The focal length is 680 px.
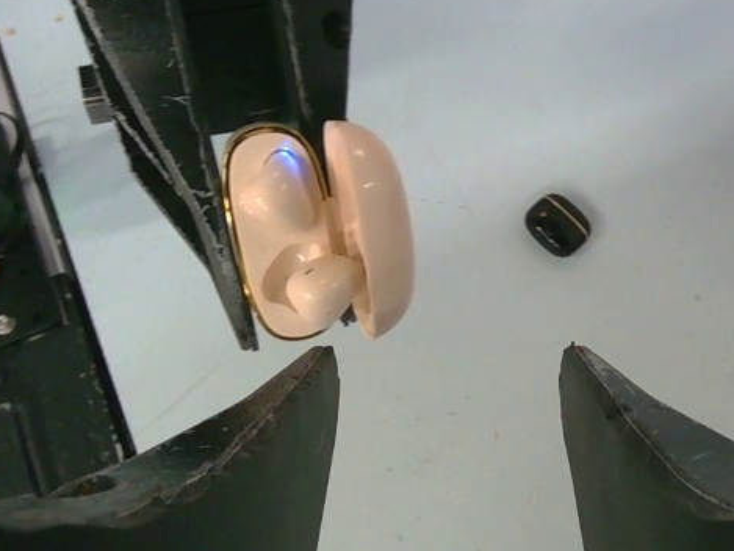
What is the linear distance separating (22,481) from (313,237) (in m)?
0.429

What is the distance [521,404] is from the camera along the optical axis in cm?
51.5

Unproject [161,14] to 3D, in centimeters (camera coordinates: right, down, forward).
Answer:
(-4.7, -6.1, 16.4)

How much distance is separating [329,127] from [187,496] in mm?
103

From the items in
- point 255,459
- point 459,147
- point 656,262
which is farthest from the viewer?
point 459,147

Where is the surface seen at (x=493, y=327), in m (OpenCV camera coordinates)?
(0.103, 0.043, 0.537)

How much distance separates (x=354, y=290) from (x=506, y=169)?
45.9 cm

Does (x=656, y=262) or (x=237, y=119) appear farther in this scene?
(x=656, y=262)

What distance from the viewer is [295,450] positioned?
107 mm

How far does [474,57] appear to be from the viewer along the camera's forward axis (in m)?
0.633

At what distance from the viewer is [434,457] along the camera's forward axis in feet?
1.646

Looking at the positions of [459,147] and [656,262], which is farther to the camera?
[459,147]

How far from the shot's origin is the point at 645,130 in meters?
0.605

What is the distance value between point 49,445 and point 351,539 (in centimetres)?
22.5

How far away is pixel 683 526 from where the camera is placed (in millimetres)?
67

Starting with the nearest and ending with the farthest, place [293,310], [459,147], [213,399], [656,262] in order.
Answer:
[293,310] → [213,399] → [656,262] → [459,147]

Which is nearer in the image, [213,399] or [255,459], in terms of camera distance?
[255,459]

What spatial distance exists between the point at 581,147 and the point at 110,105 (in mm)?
480

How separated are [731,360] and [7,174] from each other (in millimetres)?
606

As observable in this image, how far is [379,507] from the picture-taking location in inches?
19.27

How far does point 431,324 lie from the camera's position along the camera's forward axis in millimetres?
539

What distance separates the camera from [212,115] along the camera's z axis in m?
0.222

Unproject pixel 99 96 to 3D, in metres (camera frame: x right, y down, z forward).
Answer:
(-0.082, -0.055, 0.219)
